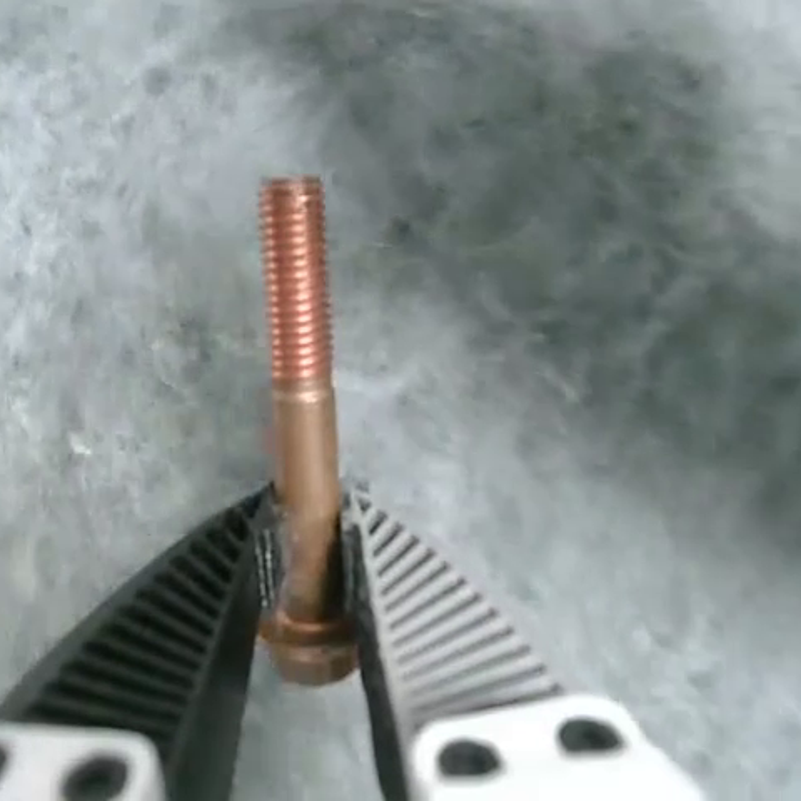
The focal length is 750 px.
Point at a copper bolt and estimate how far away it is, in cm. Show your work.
Location: (309, 629)
Edge pixels: (274, 181), (311, 683)
Apparent size = sqrt((311 - 274)^2 + (683 - 181)^2) = 503 px
Real size: about 8.3 cm
Distance from the camera = focal length * real size / apparent size = 750 * 8.3 / 503 = 12.4 cm
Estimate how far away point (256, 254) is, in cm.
19.6
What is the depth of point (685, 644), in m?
0.169
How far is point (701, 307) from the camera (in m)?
0.166
